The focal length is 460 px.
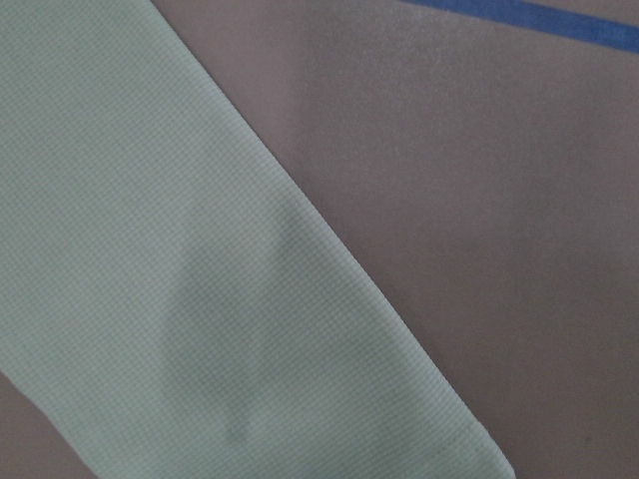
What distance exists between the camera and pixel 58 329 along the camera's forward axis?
0.180 m

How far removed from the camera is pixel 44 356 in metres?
0.180

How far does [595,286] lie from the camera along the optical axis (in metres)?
0.171

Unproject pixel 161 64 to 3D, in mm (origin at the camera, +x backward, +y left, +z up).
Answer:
(-181, 63, 68)

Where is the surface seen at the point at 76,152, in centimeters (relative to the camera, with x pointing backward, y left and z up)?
(-18.2, 9.6, 3.4)

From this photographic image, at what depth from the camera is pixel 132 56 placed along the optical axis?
182 mm

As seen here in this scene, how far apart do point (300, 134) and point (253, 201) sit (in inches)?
1.24

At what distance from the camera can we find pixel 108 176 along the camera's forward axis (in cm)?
18.1

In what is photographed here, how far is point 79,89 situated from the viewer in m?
0.183

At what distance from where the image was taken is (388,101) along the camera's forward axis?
176mm

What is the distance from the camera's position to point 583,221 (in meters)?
0.172

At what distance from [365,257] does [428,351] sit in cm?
4.2

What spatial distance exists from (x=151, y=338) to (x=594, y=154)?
7.15 inches

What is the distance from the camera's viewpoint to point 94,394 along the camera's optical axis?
17.9cm

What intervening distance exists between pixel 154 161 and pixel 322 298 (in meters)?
0.085

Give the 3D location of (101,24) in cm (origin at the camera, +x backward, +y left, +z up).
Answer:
(-18.3, 8.7, 8.5)

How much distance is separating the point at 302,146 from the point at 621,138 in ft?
0.392

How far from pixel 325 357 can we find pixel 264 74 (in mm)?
112
